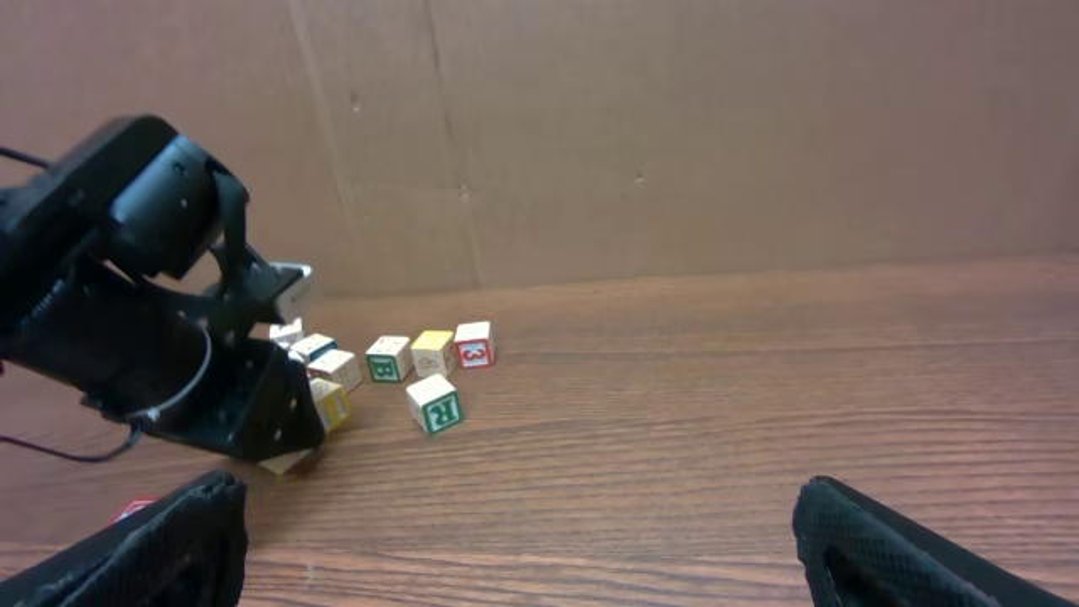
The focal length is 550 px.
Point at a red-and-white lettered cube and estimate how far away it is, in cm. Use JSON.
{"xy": [474, 339], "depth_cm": 48.1}
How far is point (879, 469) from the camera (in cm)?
32.7
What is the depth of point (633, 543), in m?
0.303
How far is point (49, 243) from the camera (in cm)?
24.0
